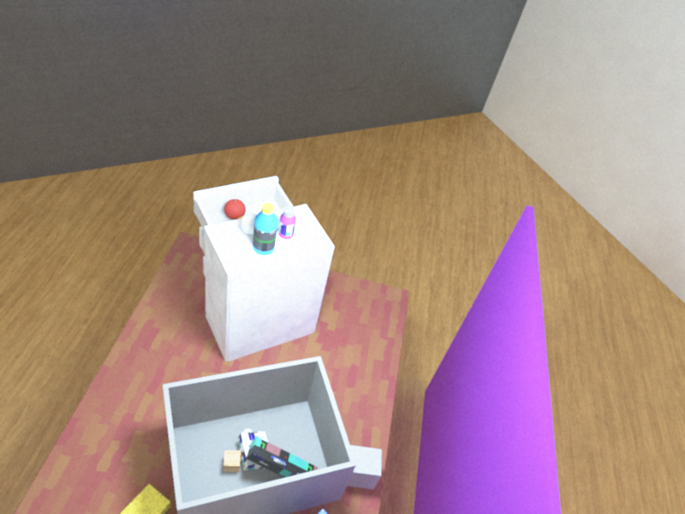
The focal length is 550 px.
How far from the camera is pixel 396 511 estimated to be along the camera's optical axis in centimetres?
204.8

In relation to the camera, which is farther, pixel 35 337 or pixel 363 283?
pixel 35 337

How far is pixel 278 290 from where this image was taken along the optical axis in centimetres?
151.9

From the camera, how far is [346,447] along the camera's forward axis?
1303 mm

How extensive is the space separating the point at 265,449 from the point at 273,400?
0.174m

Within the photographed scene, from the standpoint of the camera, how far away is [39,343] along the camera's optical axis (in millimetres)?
2264

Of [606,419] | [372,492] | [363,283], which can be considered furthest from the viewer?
[606,419]

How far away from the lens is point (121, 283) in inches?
99.89

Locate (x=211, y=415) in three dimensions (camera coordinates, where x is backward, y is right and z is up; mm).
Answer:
(-1494, -356, -427)

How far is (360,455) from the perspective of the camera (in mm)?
1429

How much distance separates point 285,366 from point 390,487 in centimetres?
96.5

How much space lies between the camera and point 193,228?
285.4cm

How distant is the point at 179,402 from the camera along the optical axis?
1.395 m

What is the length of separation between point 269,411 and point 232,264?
458 millimetres

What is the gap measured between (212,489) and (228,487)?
3.8cm

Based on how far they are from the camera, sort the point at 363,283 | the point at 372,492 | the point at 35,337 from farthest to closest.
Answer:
1. the point at 35,337
2. the point at 363,283
3. the point at 372,492

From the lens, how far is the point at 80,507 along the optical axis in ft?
4.328

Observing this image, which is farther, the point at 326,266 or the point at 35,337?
the point at 35,337

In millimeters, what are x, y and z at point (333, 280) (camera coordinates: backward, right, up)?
(-1948, -32, -83)

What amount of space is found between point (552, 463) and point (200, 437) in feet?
2.924

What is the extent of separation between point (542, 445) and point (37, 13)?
2.552 metres

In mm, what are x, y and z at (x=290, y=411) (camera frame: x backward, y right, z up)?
(-1577, -148, -441)

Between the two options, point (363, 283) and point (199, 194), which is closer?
point (199, 194)
